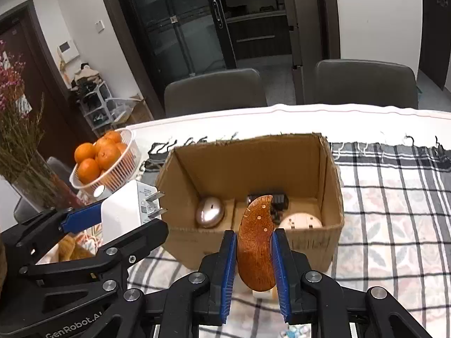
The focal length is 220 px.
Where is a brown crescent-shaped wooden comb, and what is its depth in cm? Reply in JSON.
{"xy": [255, 248], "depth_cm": 11.3}
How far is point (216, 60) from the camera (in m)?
1.426
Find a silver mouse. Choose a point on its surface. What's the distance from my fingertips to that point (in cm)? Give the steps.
Where the fingertips would meet: at (255, 240), depth ≈ 12.9 cm
Silver mouse: at (209, 212), depth ≈ 37.0 cm
Forward = object depth − fingertip depth = 37.0 − 12.9 = 24.1 cm
Right of the fingertips ≈ -7.7 cm
Down from the fingertips ≈ 2.0 cm
Total distance = √(forward² + right² + down²) = √(24.1² + (-7.7)² + 2.0²) = 25.4 cm
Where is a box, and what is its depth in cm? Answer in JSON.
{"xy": [250, 156], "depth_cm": 32.6}
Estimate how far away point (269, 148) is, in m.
0.310
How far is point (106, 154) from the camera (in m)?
0.465
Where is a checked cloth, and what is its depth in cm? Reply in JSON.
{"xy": [408, 219], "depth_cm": 31.7}
